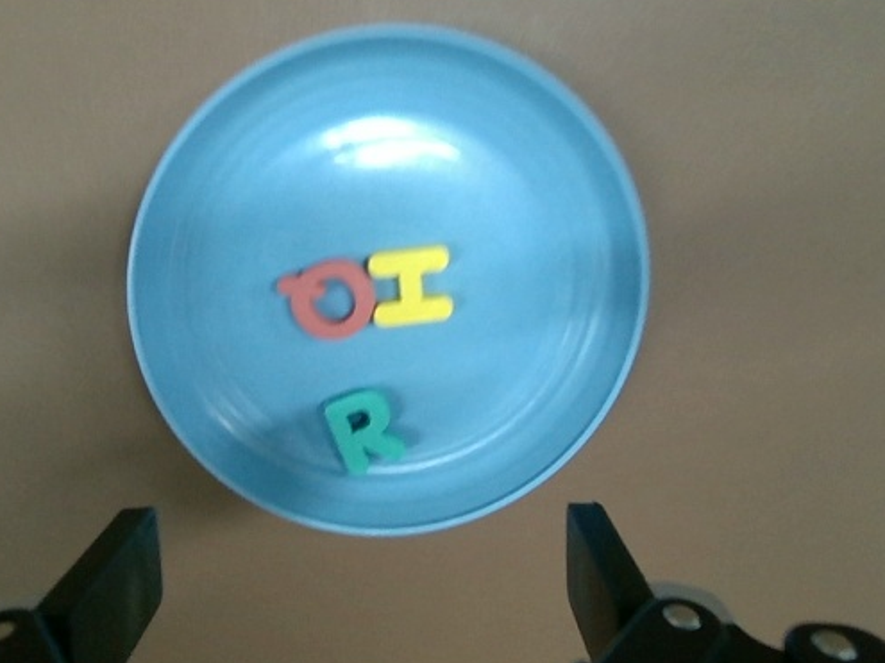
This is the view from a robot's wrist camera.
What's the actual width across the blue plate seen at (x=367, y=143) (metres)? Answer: About 0.196 m.
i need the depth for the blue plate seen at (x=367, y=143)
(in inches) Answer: Around 10.6 in.
